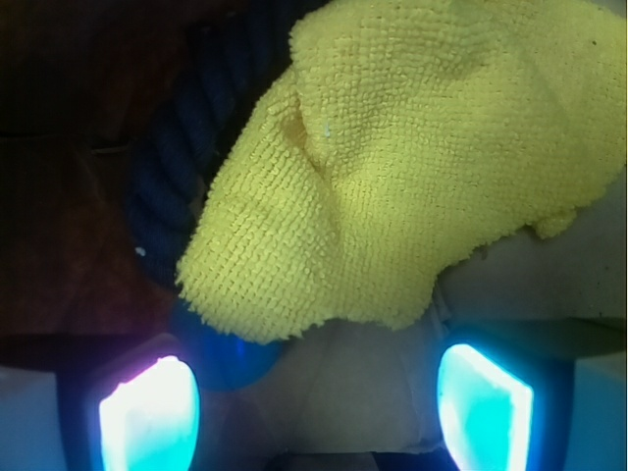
[request] What's the camera's distance to the point at (381,259)?
[reply] The point at (381,259) is at a depth of 10.2 cm.
[request] The point at (409,289) is how far from the camera?
[reply] The camera sees the point at (409,289) at a depth of 10.4 cm.
[request] I need the actual distance from the point at (215,78) to the point at (526,77), not the on-screen one.
[reply] Between the point at (215,78) and the point at (526,77), the distance is 9.0 cm.
[request] Report the depth value at the point at (526,77).
[reply] The point at (526,77) has a depth from the camera of 8.3 cm.
[request] Is it the case that the point at (438,33) lies farther from the camera than the point at (215,78)? Reply YES or NO.
[reply] NO.
